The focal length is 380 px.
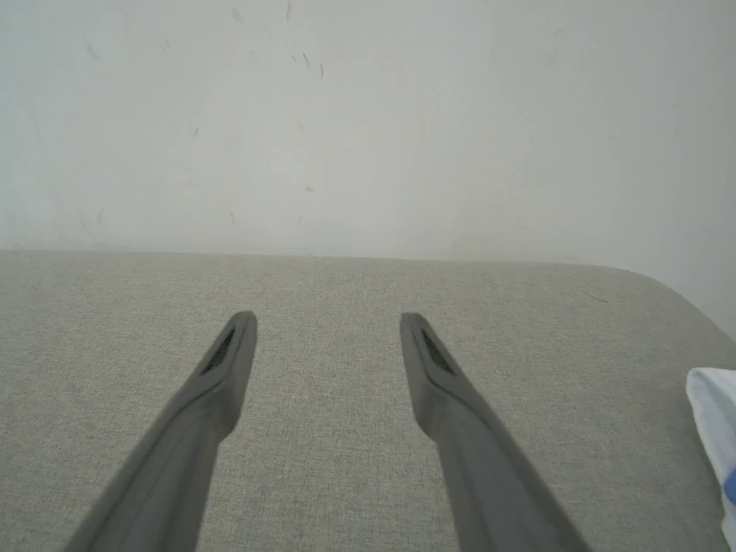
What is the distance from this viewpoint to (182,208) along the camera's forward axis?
572 millimetres

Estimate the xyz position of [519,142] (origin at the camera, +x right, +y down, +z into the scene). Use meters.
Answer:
(0.194, -0.171, 0.505)

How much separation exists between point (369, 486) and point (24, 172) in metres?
0.704

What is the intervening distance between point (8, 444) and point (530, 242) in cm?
62.0

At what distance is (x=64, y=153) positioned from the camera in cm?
52.4

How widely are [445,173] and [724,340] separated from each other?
34.2cm

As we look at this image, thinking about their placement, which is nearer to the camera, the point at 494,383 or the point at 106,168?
the point at 494,383

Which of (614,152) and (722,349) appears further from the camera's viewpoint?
(614,152)

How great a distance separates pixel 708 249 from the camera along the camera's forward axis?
58.6 cm

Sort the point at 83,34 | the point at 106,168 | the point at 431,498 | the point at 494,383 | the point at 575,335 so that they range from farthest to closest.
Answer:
1. the point at 106,168
2. the point at 83,34
3. the point at 575,335
4. the point at 494,383
5. the point at 431,498

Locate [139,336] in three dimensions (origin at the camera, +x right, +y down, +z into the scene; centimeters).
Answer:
(-19.1, 5.2, 29.9)

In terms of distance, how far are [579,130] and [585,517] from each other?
450 millimetres

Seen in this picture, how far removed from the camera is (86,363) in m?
0.270

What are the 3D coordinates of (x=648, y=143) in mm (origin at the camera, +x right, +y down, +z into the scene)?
(355, -168, 503)

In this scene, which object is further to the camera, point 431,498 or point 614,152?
point 614,152

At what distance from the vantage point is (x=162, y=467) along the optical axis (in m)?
0.061

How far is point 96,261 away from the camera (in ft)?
1.401

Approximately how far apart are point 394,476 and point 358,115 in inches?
16.63

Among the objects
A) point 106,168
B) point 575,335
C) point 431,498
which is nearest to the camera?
point 431,498

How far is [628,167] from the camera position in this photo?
0.521 metres

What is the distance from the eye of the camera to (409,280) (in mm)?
410

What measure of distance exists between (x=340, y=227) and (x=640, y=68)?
0.416 metres

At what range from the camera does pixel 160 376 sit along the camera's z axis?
265 millimetres
